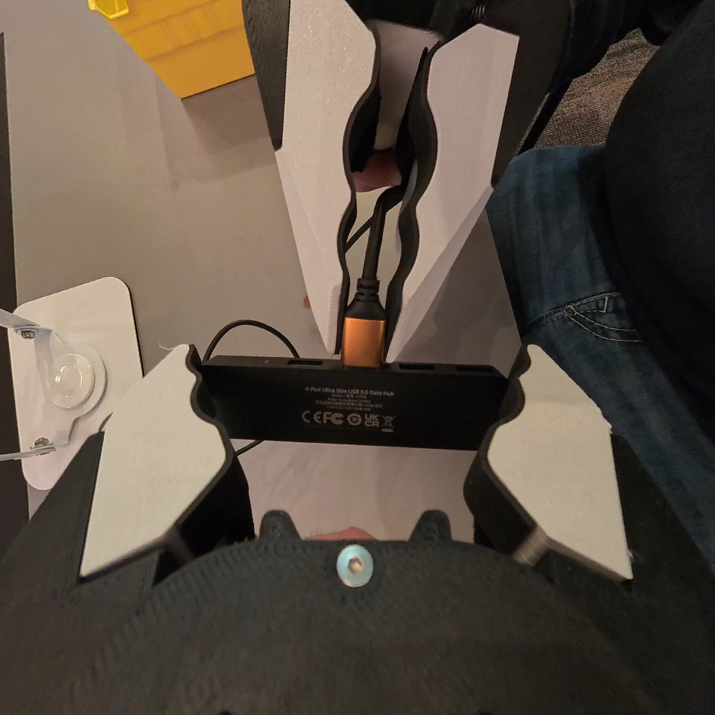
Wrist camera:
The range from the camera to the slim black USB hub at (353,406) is 10.7 cm.
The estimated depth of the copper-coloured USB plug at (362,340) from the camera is 10.0 cm.
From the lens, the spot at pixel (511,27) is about 8.7 cm away.
